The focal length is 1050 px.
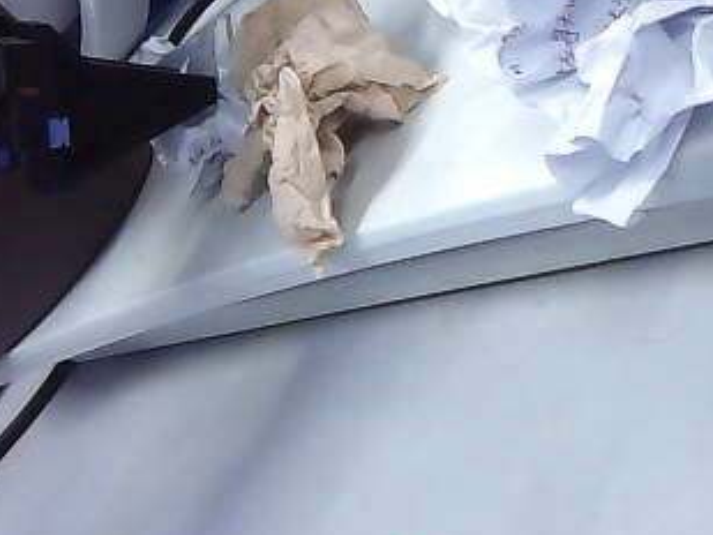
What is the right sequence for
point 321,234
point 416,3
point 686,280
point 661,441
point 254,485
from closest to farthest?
point 661,441 < point 686,280 < point 321,234 < point 254,485 < point 416,3

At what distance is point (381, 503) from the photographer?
341 millimetres

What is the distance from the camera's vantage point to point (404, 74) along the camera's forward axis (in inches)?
14.58

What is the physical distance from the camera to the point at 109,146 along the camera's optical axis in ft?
1.342

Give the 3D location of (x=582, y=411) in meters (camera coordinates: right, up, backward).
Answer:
(0.063, -0.041, -0.294)

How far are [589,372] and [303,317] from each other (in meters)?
0.160

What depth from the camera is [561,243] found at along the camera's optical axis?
309 millimetres

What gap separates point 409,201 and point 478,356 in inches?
2.22

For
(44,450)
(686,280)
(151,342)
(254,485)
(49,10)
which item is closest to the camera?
(686,280)

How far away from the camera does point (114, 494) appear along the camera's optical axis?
49.2 centimetres

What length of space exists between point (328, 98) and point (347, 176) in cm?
3.2

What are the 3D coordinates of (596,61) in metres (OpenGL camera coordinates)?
(0.054, 0.047, -0.231)

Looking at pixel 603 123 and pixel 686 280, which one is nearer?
pixel 603 123

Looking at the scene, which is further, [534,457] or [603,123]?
[534,457]

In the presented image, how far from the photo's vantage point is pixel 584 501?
27.5cm

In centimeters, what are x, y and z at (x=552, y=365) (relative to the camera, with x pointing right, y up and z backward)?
(5.9, -3.0, -31.6)

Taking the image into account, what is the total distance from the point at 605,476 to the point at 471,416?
0.212 feet

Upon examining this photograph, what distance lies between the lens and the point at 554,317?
1.075 ft

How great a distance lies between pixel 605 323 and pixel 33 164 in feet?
0.674

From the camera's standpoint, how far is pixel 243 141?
0.429 m

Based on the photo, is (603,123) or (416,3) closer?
(603,123)

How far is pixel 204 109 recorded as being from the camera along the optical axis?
1.424 feet

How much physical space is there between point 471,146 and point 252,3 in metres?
0.350
